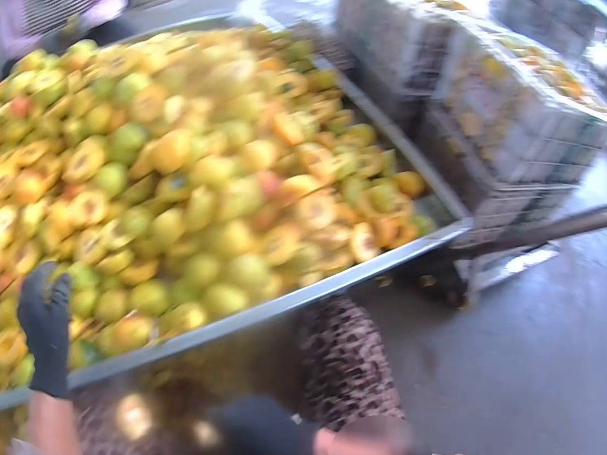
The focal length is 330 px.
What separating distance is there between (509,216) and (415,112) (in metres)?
0.414

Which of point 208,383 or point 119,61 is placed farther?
point 208,383

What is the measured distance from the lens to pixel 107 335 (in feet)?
1.325

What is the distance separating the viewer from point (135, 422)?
0.234m

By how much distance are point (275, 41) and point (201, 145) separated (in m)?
0.537

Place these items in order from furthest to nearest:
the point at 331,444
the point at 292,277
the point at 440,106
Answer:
the point at 440,106 → the point at 292,277 → the point at 331,444

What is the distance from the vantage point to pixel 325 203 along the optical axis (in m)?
0.543

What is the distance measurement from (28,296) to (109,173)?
260 millimetres

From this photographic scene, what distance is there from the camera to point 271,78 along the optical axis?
0.667 metres

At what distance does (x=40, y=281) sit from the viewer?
0.315m

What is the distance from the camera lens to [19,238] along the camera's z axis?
0.404m

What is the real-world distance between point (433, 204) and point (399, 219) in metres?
0.294

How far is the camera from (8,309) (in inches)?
14.47

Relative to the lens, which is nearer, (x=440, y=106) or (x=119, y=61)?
(x=119, y=61)

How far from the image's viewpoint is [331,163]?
0.559 metres

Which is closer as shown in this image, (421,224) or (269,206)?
(269,206)

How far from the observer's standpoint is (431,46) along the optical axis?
75.3cm

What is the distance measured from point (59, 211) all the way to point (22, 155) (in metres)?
0.180

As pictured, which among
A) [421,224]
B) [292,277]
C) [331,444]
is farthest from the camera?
[421,224]

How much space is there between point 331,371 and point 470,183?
64.0 cm

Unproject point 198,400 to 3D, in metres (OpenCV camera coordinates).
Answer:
(-0.215, 0.363, 0.606)

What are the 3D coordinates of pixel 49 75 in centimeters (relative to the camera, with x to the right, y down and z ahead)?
(-50.9, -34.6, 49.6)

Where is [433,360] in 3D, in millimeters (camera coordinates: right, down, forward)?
(407, 386, 898)
